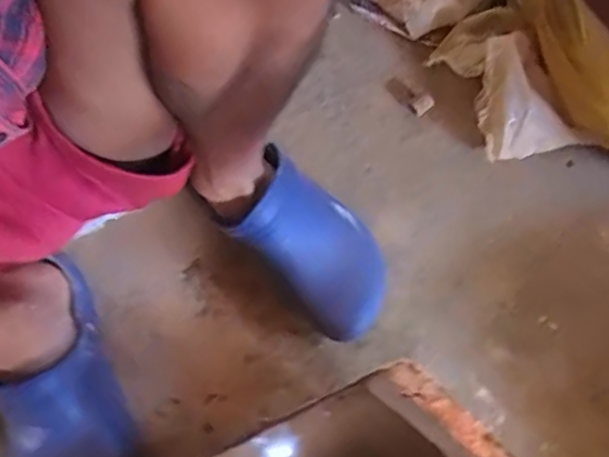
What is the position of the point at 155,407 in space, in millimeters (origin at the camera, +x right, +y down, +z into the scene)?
(-152, 183, 573)

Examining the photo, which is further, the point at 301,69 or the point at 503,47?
the point at 503,47

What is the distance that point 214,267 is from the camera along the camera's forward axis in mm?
600

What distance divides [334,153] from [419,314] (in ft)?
0.662

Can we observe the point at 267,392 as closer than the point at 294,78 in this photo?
No

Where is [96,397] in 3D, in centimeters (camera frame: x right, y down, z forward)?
(-19.5, 15.7, 52.3)

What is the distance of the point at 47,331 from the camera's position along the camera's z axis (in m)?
0.500

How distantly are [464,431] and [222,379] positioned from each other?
0.255 metres

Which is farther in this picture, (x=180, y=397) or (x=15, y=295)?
(x=180, y=397)

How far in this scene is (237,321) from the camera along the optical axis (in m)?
0.593

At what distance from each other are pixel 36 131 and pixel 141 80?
0.150m

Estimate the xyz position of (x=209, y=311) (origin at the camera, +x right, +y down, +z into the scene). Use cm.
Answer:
(-10.1, 8.8, 59.7)

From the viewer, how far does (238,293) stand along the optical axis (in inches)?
23.45

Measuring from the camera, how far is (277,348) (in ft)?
1.940

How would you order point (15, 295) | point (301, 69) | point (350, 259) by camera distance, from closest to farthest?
1. point (301, 69)
2. point (15, 295)
3. point (350, 259)

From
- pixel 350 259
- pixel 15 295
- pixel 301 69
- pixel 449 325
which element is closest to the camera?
pixel 301 69

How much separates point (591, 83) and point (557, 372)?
298mm

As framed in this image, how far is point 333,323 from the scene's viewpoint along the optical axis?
54.0 cm

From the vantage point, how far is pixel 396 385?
44.8 cm

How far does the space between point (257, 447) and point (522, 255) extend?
350mm

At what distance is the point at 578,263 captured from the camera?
0.626 meters

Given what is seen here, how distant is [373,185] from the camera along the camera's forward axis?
631 mm

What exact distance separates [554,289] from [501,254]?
0.068 m
